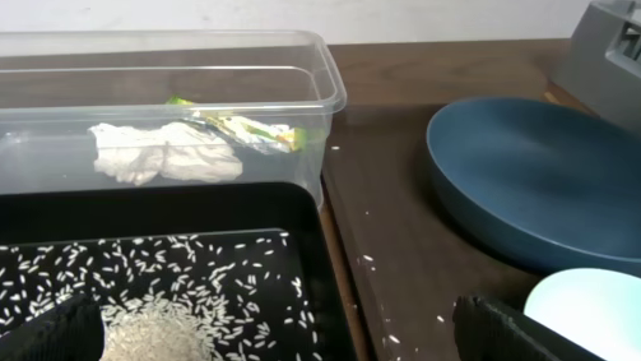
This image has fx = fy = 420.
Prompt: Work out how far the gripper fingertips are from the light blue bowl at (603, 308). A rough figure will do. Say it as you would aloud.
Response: nine inches

